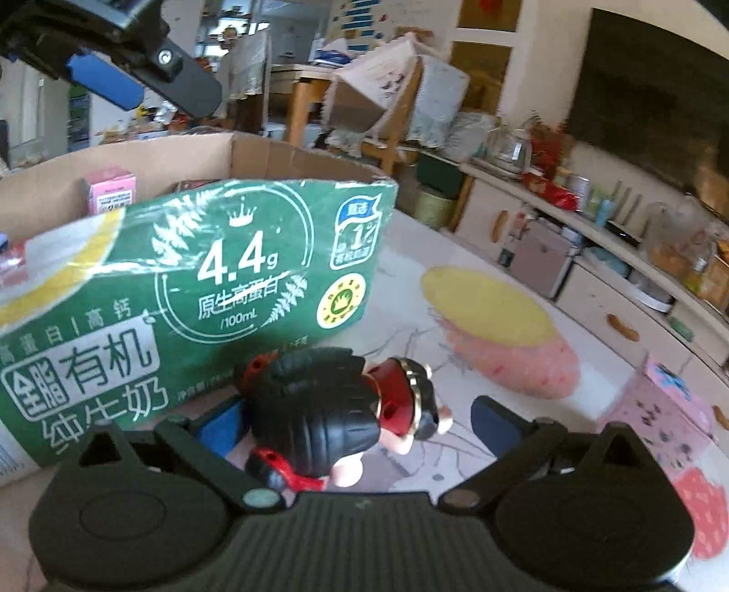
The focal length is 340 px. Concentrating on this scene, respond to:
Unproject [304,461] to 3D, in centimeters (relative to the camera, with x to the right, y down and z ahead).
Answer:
(-1.9, 4.5, 10.0)

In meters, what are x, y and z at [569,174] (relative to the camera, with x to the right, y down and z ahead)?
(0.805, -0.569, 1.057)

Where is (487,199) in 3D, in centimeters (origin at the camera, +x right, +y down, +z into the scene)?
(49.3, -48.1, 123.0)

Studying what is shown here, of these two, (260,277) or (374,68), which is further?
(374,68)

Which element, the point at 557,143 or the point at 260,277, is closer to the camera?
the point at 260,277

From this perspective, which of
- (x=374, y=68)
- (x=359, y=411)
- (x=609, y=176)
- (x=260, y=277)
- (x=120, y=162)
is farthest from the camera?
(x=374, y=68)

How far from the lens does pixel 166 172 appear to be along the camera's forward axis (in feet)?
0.812

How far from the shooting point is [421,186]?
1532 mm

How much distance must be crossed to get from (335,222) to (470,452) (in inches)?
5.49

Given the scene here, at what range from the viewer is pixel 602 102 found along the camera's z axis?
2.920 feet

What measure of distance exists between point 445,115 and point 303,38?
2.967 meters

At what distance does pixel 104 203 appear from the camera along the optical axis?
17.7 cm

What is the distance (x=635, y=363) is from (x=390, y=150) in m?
1.314

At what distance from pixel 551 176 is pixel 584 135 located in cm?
24.9

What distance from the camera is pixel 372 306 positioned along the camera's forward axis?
10.41 inches

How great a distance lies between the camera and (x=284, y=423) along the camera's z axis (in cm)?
10.2

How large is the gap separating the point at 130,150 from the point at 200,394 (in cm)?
21.9

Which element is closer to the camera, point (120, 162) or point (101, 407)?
point (101, 407)

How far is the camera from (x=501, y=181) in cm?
115.0

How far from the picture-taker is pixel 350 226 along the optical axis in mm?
169

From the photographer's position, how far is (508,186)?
112.9 cm

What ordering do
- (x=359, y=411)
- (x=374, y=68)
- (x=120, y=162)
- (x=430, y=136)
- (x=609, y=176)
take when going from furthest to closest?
(x=430, y=136)
(x=374, y=68)
(x=609, y=176)
(x=120, y=162)
(x=359, y=411)

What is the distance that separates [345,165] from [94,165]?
0.211 metres
